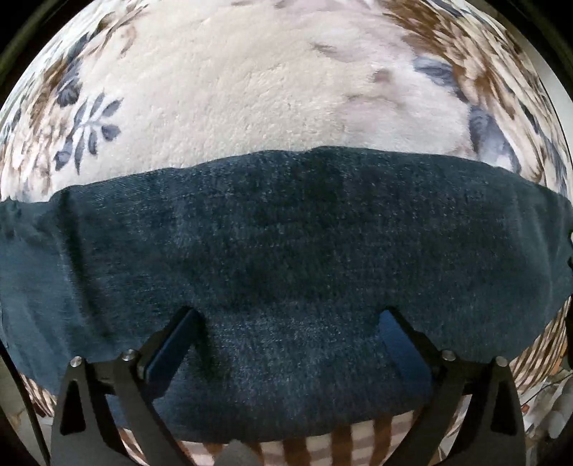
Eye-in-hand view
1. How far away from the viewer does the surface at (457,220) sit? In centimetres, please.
10.1 cm
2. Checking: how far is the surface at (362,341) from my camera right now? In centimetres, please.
9.9 cm
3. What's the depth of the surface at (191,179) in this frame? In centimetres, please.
9.8 cm
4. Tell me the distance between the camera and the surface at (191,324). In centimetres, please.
9.4 cm
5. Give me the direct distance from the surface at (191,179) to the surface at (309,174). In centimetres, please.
5.8 cm
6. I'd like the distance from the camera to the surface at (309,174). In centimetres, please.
9.9 cm
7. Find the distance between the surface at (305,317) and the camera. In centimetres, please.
9.8 cm
